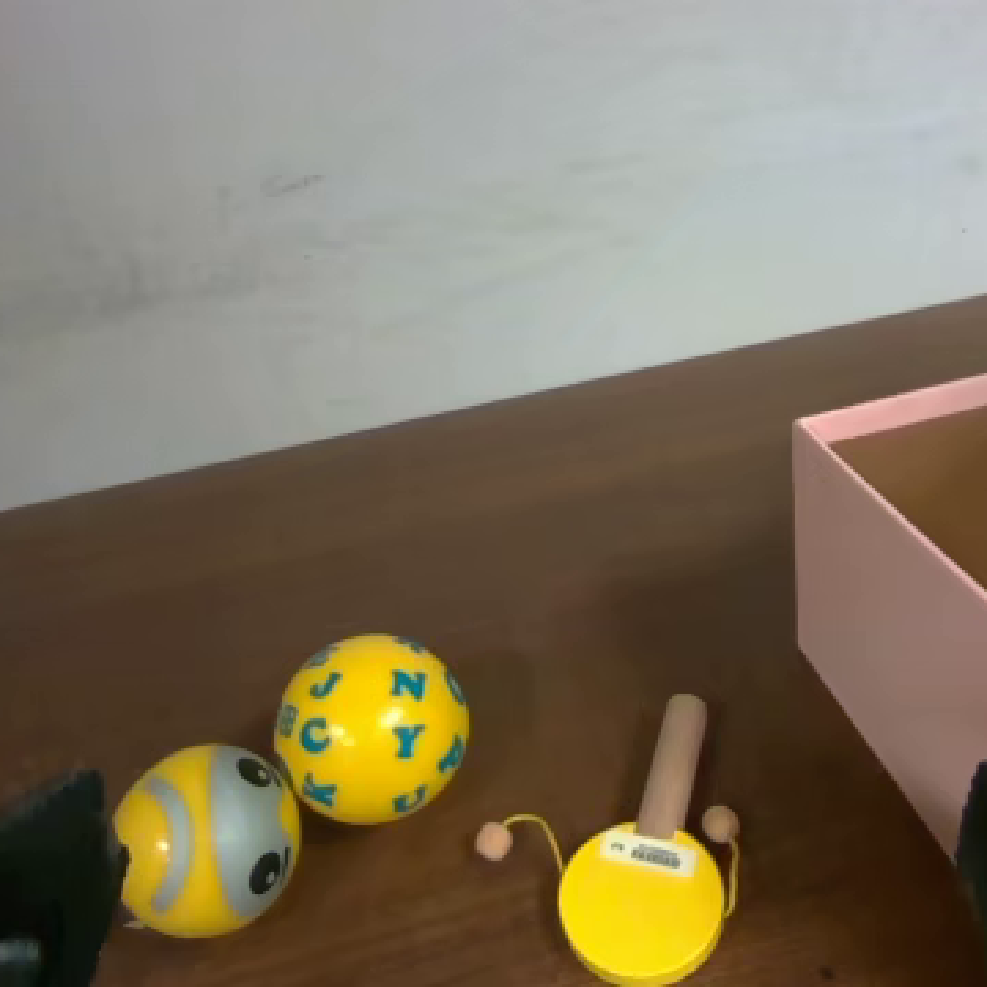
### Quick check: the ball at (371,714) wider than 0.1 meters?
no

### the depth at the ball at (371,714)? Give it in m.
Roughly 0.281 meters.

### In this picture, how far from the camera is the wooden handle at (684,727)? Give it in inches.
It's about 12.3 inches away.

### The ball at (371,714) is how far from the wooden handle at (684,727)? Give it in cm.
Just about 10.9 centimeters.

